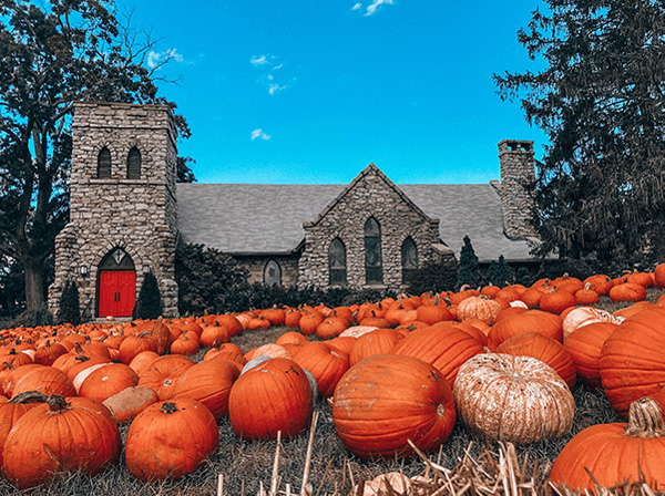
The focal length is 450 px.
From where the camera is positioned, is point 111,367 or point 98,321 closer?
point 111,367

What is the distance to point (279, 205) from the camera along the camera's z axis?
80.2ft

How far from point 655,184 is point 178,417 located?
54.6 ft

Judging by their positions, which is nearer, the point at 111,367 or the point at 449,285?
the point at 111,367

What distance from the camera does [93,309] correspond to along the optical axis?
59.5 feet

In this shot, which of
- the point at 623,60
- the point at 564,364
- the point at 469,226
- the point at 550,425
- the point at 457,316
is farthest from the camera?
the point at 469,226

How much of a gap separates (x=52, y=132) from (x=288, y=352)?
27.2 m

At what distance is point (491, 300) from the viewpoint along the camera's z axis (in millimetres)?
7258

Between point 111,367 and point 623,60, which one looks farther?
point 623,60

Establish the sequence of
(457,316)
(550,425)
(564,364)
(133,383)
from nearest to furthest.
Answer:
(550,425)
(564,364)
(133,383)
(457,316)

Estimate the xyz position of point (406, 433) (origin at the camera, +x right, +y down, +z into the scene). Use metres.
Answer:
(0.45, 1.14, 2.73)

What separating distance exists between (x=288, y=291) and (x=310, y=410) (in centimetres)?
1252

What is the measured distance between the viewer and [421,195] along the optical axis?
2719 centimetres

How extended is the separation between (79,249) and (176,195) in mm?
7205

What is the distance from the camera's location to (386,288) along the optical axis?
778 inches

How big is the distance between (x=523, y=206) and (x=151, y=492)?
25.2 m

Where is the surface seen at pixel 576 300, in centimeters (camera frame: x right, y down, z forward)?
(451, 97, 823)

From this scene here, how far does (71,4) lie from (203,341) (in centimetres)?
2557

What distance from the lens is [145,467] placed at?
289 centimetres

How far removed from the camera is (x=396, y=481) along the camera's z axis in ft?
5.94

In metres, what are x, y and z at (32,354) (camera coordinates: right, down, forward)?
(-4.68, 1.67, 6.96)

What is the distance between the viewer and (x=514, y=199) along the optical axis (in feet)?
81.8

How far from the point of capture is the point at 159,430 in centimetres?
295
